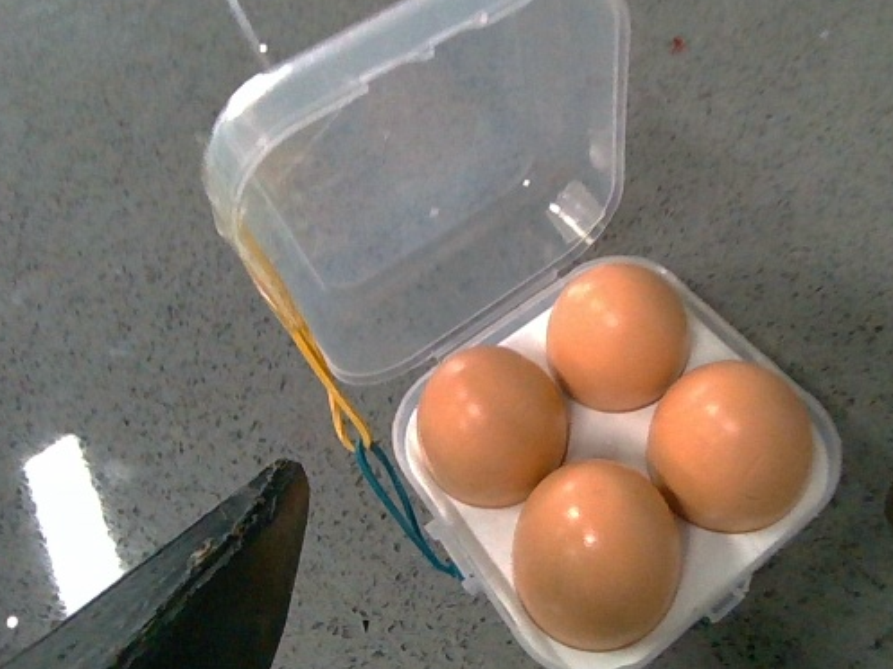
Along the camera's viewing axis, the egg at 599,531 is 16.2 centimetres out.
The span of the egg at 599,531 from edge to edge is 4.0 centimetres.
